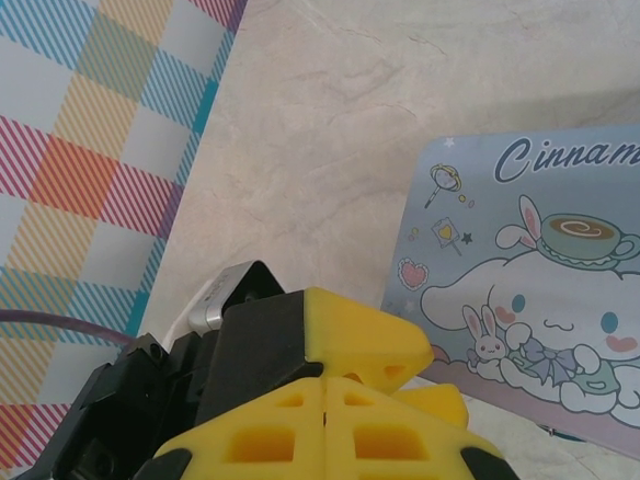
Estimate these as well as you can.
**Identify the one closer to the camera: the surface at (x=529, y=235) or the surface at (x=278, y=447).**
Of the surface at (x=278, y=447) and the surface at (x=529, y=235), the one nearer the lens is the surface at (x=278, y=447).

**From this vantage point, how far off is the surface at (x=189, y=368)?**
The z-distance from the camera to the surface at (x=189, y=368) is 146 millimeters.

**At which pixel can you see the pale blue cartoon-printed tin, and how far away, in millimeters? Not visible? Then just say "n/a".**
(x=552, y=293), 183 millimeters

